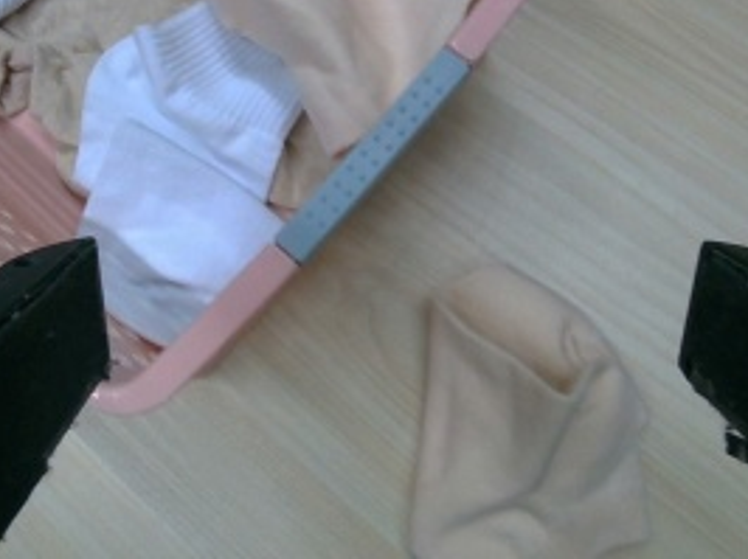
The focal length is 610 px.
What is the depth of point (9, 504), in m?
0.067
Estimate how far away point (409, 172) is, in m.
0.264
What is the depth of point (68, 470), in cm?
24.0
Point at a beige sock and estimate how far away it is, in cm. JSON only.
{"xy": [530, 484], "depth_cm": 22.7}
